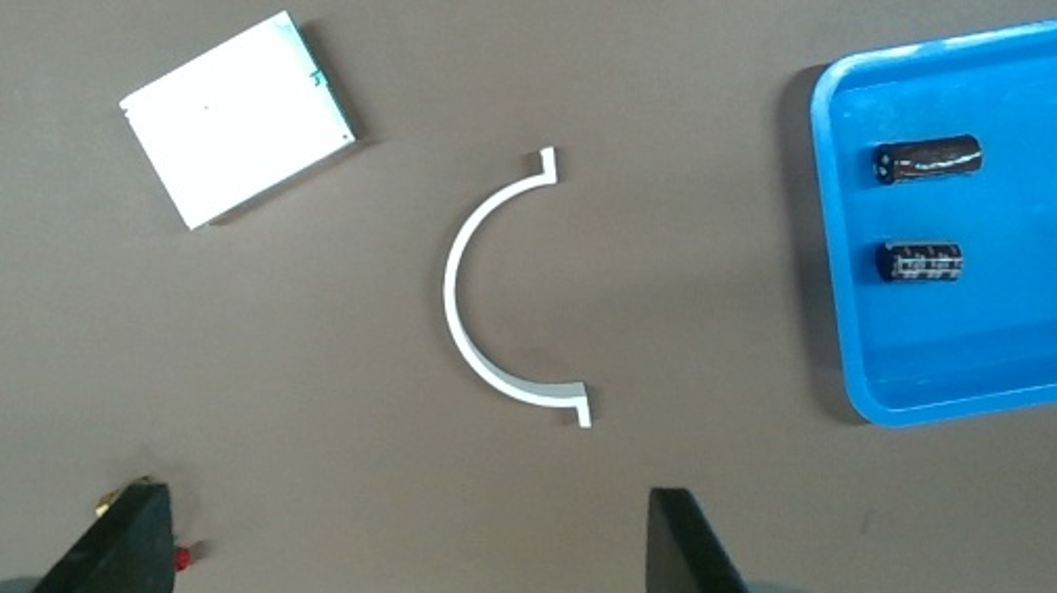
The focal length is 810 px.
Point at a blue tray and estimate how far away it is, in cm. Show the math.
Position in the image: (1022, 333)
Endpoints: (962, 37), (1009, 408)
Size in the image = √((1009 - 962)² + (408 - 37)²) = 374 px
True size ≈ 26.1 cm
Depth = focal length × true size / size in the image = 810 × 26.1 / 374 = 56.5 cm
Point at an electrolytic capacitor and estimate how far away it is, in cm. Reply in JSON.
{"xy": [915, 159], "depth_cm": 55.3}
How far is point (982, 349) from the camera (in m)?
0.59
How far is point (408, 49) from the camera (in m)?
0.58
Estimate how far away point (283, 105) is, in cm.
54.3
